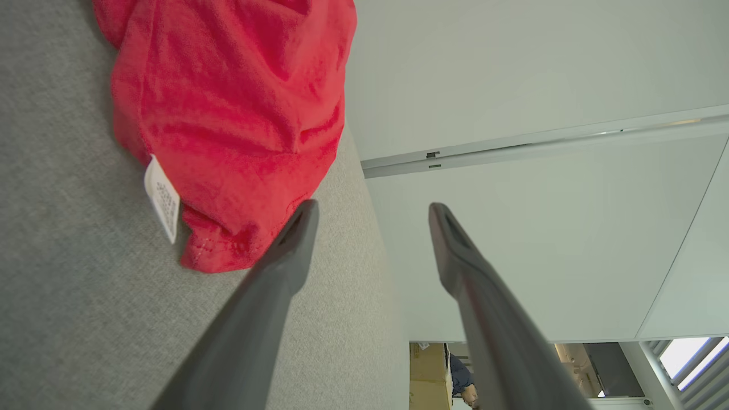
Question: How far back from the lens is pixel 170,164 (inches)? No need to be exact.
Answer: 5 inches.

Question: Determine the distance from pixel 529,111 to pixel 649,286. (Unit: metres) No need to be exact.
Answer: 0.79 metres.

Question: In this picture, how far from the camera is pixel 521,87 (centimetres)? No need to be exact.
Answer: 59 centimetres.

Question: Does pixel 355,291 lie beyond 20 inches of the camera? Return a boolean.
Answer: False

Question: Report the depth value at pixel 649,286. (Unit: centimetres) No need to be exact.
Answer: 87 centimetres.

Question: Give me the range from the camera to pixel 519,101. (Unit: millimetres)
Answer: 615 millimetres.

